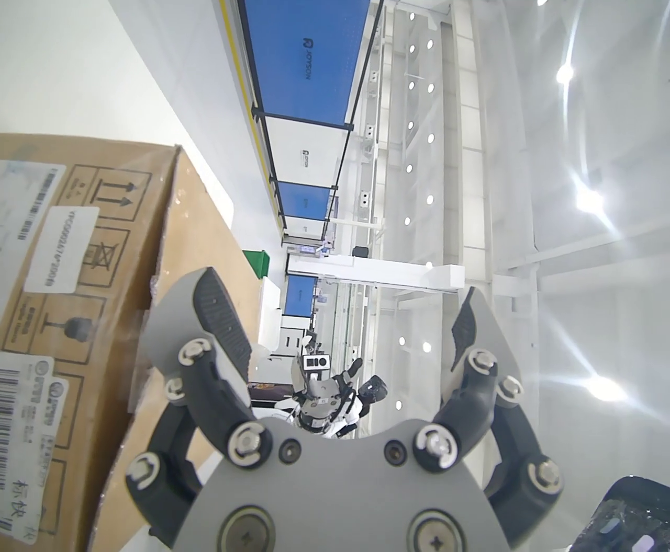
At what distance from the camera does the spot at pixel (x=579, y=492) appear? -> 9.6ft
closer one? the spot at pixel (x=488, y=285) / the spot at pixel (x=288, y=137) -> the spot at pixel (x=288, y=137)
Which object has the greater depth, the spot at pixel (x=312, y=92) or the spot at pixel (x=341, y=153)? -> the spot at pixel (x=341, y=153)
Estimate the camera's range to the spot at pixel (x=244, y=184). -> 9.5ft
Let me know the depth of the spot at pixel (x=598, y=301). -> 10.0ft
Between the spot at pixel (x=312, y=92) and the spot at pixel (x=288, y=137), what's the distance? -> 2.4ft
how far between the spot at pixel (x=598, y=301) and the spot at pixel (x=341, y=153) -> 12.8ft
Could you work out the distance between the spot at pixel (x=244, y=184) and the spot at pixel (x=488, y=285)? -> 14.9ft
